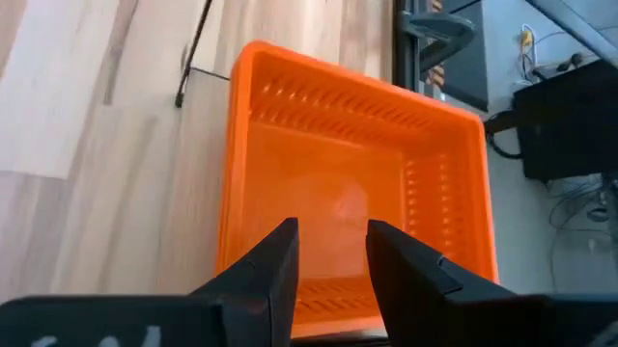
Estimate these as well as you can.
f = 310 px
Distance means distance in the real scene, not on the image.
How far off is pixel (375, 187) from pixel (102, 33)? 216 mm
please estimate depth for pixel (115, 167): 201 mm
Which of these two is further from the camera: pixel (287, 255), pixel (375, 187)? pixel (375, 187)
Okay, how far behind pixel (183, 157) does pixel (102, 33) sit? 33 mm
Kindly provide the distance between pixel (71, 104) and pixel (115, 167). 47 mm
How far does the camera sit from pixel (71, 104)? 196 mm
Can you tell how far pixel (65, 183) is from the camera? 187 mm
